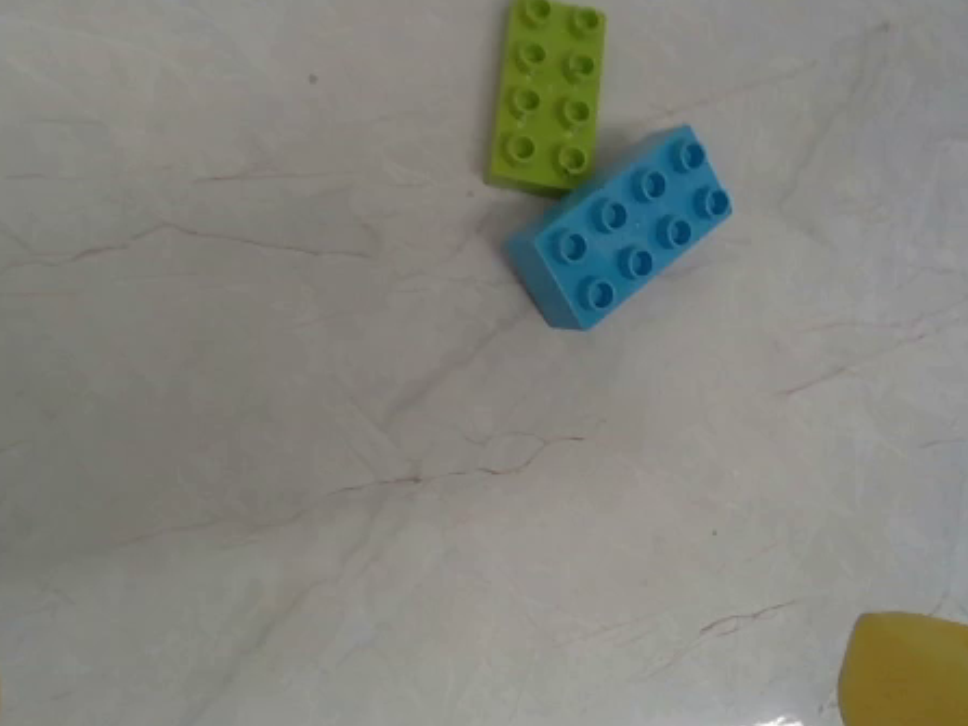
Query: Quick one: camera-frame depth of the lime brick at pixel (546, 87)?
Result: 266 millimetres.
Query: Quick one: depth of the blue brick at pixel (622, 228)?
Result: 239 millimetres.
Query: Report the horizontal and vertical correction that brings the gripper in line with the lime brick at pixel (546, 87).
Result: Right by 43 millimetres, up by 26 millimetres.
